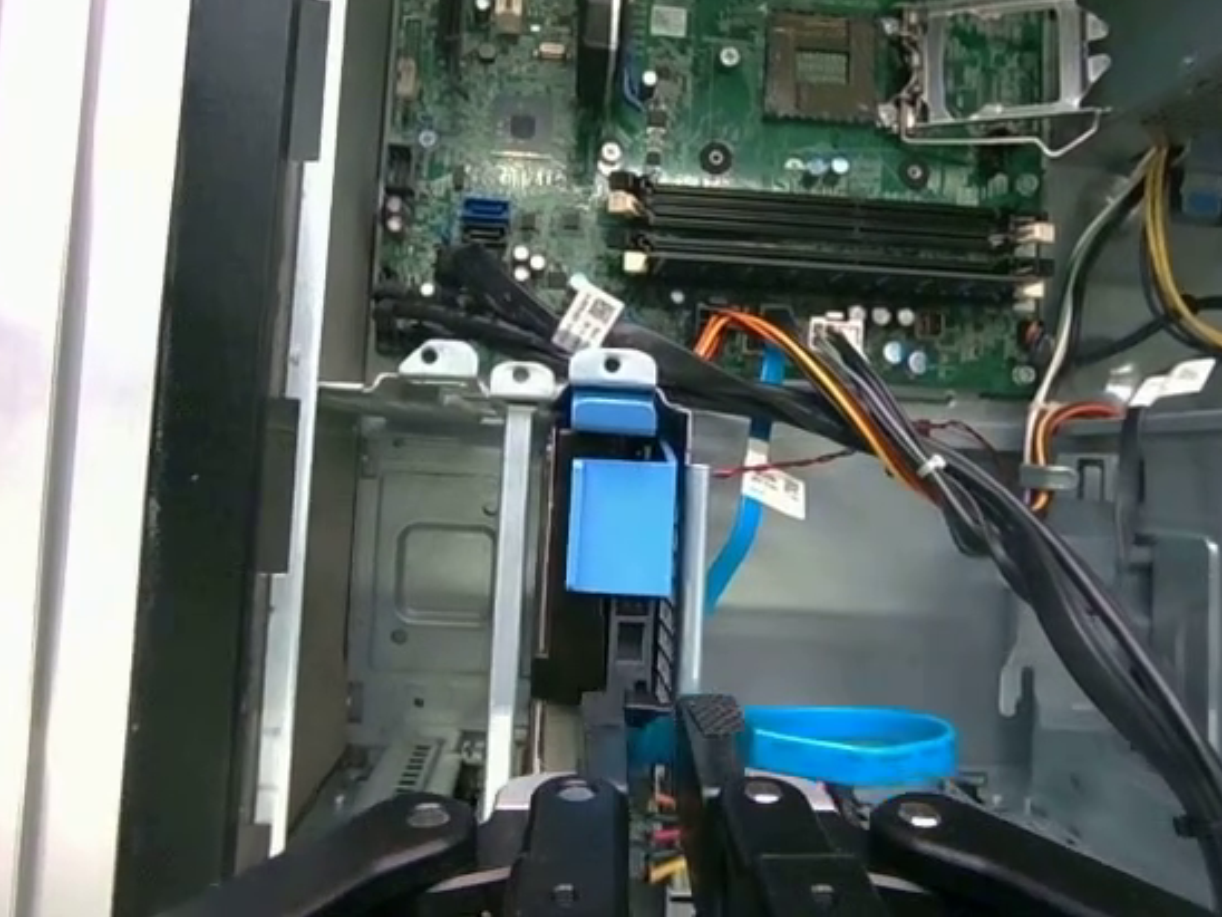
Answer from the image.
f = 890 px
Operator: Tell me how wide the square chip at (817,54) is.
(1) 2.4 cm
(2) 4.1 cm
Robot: (2) 4.1 cm
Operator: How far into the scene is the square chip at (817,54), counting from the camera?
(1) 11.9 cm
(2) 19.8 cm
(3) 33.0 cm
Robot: (3) 33.0 cm
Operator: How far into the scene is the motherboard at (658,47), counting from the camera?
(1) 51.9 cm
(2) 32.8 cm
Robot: (2) 32.8 cm
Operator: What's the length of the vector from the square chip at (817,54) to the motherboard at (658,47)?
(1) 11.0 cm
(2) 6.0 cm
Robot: (2) 6.0 cm
